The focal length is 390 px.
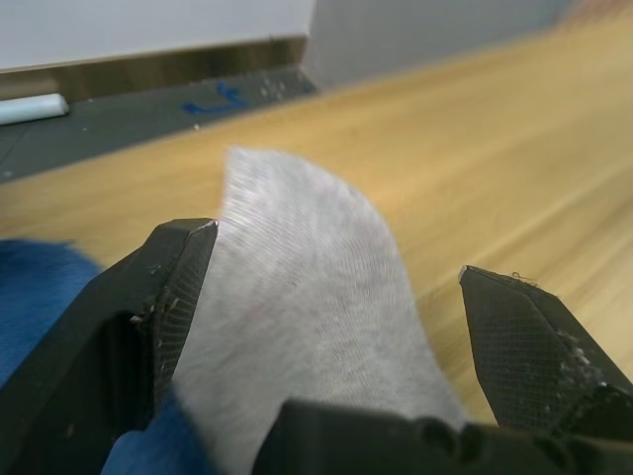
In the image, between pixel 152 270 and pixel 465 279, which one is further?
pixel 465 279

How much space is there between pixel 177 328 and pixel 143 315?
0.52 inches

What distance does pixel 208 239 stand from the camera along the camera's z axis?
0.093m

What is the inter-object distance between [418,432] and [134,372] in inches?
1.86

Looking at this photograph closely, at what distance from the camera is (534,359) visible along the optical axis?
7.3cm

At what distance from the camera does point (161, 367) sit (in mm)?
69

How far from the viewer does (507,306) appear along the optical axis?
8.4cm

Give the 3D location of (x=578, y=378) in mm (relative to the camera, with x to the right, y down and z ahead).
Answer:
(43, 23, 64)

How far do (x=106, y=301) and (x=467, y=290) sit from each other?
0.086 meters

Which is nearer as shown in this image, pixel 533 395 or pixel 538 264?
pixel 533 395

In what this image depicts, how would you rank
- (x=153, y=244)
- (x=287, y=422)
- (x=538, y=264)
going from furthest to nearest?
1. (x=538, y=264)
2. (x=153, y=244)
3. (x=287, y=422)

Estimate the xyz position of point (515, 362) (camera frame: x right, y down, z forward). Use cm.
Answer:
(4.0, 2.5, 7.9)

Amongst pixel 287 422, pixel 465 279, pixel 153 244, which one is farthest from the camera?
pixel 465 279

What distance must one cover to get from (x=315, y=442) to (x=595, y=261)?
0.601 feet

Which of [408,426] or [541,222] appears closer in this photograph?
[408,426]

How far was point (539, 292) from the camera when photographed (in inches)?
3.20

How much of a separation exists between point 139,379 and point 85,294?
0.017 meters

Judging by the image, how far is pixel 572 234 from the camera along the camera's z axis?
0.612ft

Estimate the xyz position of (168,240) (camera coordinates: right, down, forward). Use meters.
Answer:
(-0.030, 0.001, 0.078)

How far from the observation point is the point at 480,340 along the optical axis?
0.309 ft

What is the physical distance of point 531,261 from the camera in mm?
176

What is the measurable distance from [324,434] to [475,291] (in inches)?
2.54

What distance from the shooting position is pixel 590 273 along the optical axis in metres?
0.176
